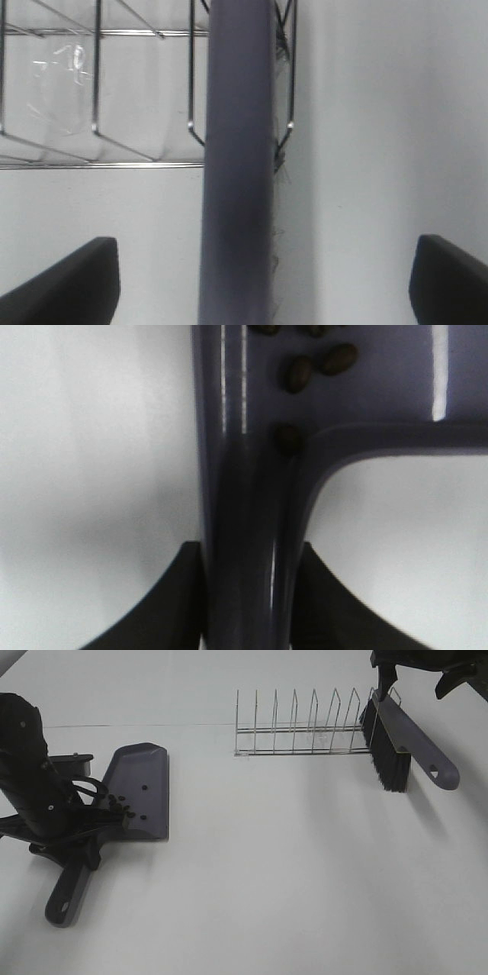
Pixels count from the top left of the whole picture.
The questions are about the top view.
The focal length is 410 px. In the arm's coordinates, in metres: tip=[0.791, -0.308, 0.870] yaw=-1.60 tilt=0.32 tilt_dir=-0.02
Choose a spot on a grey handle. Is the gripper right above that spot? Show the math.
Grey handle: at (237, 181)
Spot straight below the gripper: (263, 238)
Offset right in the image ≈ -0.010 m
Offset up in the image ≈ 0.021 m
Image right, in the arm's axes = (cos(yaw), sin(yaw)) = (cos(-1.60), sin(-1.60)) = (-0.029, -1.000)
Image up, in the arm's axes = (-sin(yaw), cos(yaw)) = (1.000, -0.029)
Move = offset right × image right + offset up × image up = -0.010 × (-0.029, -1.000) + 0.021 × (1.000, -0.029) = (0.021, 0.009) m
Goal = tip + move = (0.791, -0.308) + (0.021, 0.009) = (0.812, -0.299) m
Distance to move = √(0.021² + 0.009²) = 0.023 m
Lined up (within 0.02 m)? 0.023 ≥ 0.02, so no
